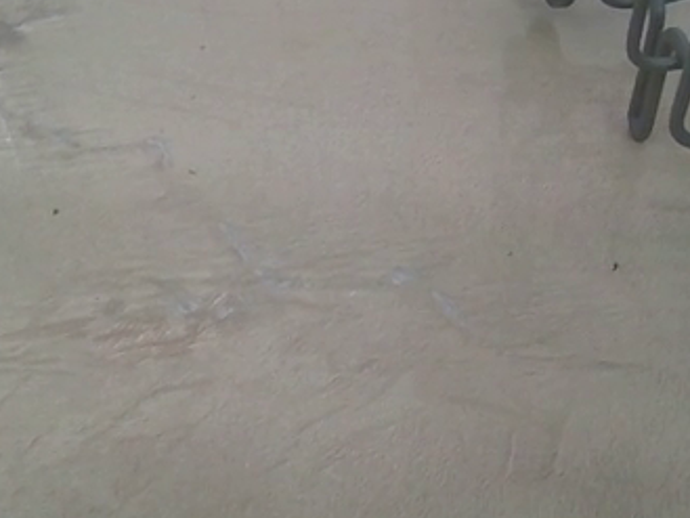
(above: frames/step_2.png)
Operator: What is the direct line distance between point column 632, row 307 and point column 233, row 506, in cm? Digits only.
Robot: 10.8
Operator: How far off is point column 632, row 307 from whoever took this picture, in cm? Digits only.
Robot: 20.2
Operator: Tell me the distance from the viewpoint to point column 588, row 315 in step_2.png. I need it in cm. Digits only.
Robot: 20.2
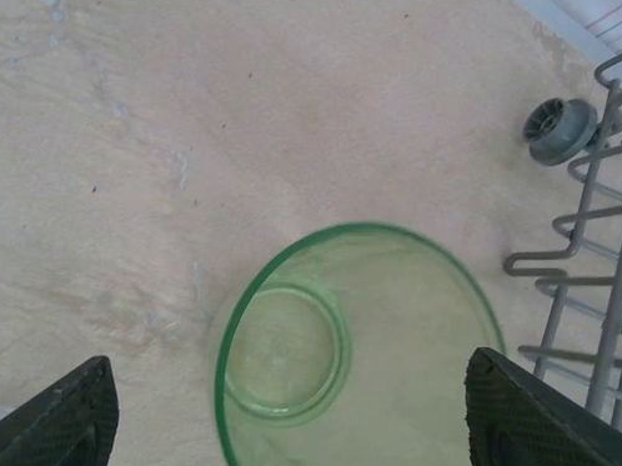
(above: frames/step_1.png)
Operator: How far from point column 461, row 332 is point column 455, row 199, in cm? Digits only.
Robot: 6.7
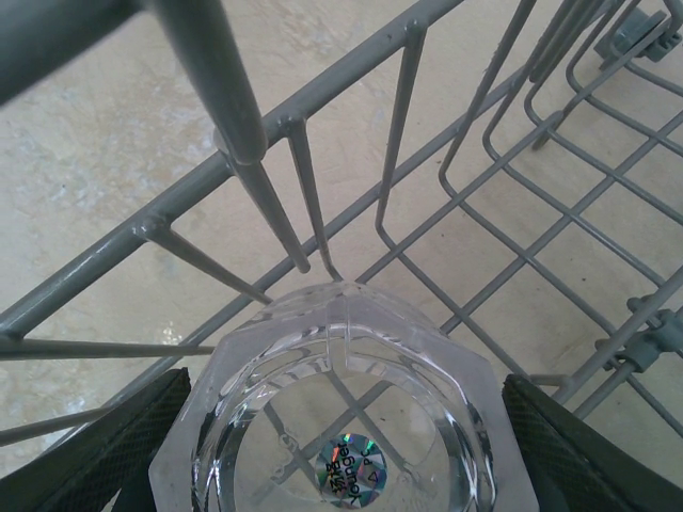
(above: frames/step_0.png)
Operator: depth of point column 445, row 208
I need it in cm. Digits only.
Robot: 23.3
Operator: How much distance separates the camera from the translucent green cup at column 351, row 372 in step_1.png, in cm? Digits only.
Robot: 22.2
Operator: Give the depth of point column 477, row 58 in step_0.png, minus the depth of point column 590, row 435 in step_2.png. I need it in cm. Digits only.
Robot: 8.0
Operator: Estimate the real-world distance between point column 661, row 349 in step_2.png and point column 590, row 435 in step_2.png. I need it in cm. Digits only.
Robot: 3.1
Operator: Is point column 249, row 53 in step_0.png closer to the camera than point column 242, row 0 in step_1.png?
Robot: no
